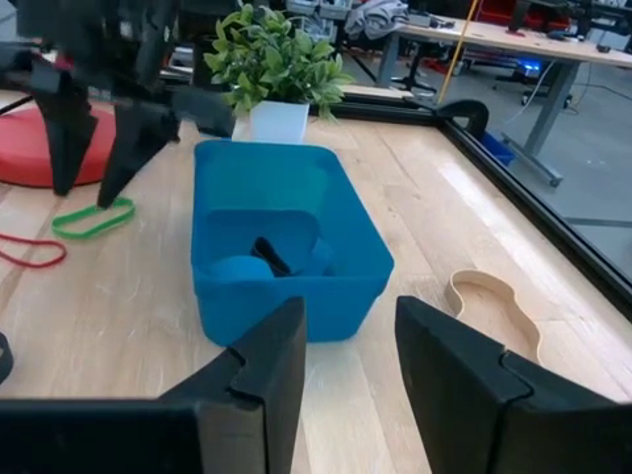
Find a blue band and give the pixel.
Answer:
(237,269)

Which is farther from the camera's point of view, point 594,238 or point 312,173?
point 594,238

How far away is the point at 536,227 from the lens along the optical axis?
48.6 centimetres

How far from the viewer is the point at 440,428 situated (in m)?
0.079

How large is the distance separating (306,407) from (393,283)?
14.4cm

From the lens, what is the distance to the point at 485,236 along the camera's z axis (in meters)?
0.450

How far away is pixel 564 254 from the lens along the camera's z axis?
44.4 cm

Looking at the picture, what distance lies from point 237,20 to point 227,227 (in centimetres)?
23.5

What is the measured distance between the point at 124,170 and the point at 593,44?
130.04 inches

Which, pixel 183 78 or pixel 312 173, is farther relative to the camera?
pixel 183 78

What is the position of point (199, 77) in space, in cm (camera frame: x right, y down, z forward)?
(-16.5, -22.5, 59.8)

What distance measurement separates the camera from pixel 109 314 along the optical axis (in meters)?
0.288

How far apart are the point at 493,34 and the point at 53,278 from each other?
261.5 centimetres

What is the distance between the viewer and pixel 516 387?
6.2 centimetres

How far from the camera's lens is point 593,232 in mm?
2298

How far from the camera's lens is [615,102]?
480.7 cm

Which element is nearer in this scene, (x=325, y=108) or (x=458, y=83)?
(x=325, y=108)

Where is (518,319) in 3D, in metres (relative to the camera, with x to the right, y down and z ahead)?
(0.162, 0.066, 0.343)
